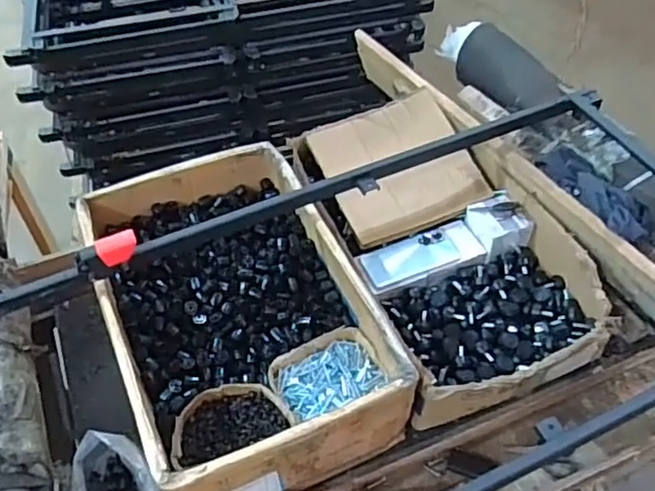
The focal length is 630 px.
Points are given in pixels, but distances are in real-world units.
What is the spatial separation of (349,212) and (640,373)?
1.820ft

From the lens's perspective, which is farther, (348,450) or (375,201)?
(375,201)

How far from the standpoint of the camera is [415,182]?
1.107 m

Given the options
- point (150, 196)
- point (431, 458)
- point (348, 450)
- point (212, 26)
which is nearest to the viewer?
point (348, 450)

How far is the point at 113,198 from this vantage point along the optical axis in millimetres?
1043

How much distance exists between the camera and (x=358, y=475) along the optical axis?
0.904 meters

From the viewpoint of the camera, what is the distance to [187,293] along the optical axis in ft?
3.319

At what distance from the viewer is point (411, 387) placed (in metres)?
0.817

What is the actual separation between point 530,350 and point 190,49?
1.159m

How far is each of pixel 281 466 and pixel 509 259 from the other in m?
0.520

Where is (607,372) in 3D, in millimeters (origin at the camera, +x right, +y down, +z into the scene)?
(455, 206, 1042)

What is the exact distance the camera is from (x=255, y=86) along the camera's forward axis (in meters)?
1.747

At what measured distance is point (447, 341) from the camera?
965 mm

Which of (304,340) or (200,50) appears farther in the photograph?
(200,50)

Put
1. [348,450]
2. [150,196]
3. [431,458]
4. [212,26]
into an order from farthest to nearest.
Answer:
[212,26] > [150,196] > [431,458] > [348,450]

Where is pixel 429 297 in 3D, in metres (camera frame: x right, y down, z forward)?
(0.162, 0.083, 1.012)

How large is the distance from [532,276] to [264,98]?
1.009m

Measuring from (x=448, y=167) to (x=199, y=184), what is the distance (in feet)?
1.449

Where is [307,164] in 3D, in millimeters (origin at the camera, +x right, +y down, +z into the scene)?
(-39, -153, 1179)

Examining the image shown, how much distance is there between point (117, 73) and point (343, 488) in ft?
3.912

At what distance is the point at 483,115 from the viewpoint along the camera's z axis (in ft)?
4.105

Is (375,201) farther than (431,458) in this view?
Yes

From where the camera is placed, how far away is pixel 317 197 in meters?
1.008
